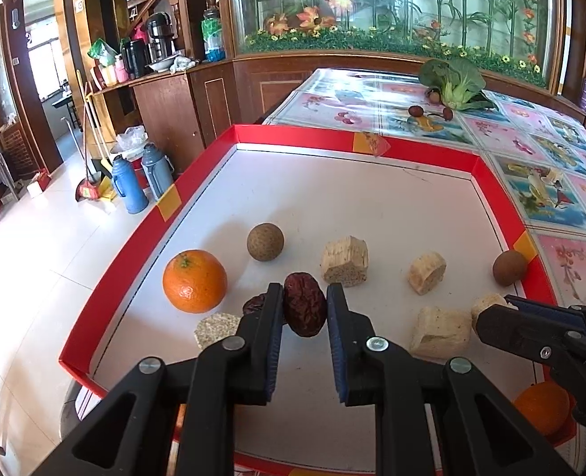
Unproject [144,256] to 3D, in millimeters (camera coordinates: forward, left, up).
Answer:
(164, 99, -13)

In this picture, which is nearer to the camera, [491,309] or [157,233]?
[491,309]

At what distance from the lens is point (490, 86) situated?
945mm

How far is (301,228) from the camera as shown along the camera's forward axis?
19.2cm

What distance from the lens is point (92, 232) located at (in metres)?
1.425

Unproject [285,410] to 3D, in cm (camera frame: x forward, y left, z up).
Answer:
(10.9, 0.4, -7.9)

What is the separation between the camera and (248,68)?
47.54 inches

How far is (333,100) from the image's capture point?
415mm

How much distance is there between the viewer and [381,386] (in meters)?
0.066

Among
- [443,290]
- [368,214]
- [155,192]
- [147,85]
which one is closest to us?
[443,290]

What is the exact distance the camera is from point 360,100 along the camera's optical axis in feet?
1.390

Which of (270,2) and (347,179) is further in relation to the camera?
(270,2)

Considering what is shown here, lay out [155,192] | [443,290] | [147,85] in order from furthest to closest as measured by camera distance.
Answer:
[155,192] → [147,85] → [443,290]

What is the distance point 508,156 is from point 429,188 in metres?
0.188

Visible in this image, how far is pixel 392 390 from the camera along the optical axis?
0.198ft

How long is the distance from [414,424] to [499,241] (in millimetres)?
191

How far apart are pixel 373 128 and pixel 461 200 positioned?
17.5cm

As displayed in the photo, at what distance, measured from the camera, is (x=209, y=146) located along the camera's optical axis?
232mm

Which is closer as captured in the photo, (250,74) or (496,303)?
(496,303)

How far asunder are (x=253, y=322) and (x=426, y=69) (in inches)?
20.27

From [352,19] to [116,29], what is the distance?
5.314 ft

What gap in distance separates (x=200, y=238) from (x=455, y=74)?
19.44 inches

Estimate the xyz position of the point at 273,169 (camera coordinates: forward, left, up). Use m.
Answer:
(0.247, 0.018, 0.063)
